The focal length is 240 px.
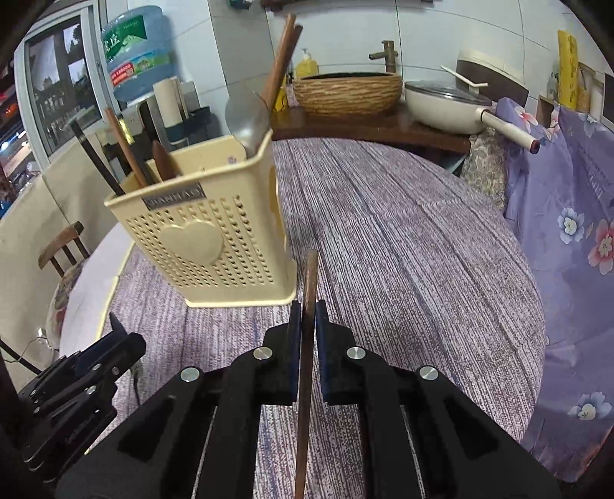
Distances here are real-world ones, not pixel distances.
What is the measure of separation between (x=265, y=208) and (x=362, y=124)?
23.26 inches

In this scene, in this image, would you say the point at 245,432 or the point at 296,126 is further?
the point at 296,126

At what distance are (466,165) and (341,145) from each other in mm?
376

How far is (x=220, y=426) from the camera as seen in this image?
42 mm

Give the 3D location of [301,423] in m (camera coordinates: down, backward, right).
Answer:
(0.088, -0.095, -0.003)

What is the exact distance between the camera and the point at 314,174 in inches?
16.34

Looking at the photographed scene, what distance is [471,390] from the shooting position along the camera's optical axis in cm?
13.8

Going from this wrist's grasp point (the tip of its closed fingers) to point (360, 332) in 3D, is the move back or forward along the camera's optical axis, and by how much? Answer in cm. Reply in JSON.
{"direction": "forward", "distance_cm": 7.2}

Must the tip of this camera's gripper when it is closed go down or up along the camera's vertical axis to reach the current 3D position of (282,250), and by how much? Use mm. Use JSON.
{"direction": "up", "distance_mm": 35}

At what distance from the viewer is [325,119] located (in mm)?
676

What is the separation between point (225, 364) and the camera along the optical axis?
0.635ft

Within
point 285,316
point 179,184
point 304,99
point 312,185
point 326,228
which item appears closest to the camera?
point 179,184

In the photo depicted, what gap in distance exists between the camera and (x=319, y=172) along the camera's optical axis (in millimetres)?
417

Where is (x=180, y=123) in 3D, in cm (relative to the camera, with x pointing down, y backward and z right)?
(-40.4, -60.5, -41.2)

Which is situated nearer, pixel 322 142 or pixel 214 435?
pixel 214 435

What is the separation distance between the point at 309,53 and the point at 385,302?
1097mm

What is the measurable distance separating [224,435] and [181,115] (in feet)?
2.711

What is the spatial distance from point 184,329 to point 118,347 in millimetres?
120

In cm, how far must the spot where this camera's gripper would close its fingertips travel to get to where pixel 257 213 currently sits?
7.2

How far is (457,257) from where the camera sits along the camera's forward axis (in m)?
0.242

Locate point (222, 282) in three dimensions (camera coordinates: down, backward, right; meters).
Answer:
(0.033, -0.211, -0.080)

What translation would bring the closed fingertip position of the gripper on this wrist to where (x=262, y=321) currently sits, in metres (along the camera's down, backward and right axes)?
(0.036, -0.095, -0.046)

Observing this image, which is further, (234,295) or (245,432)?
(234,295)

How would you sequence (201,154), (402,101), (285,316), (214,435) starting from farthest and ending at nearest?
(402,101) → (285,316) → (201,154) → (214,435)

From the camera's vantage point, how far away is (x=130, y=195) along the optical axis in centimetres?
13.2

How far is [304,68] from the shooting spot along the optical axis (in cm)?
80.9

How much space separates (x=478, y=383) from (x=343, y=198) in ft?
0.991
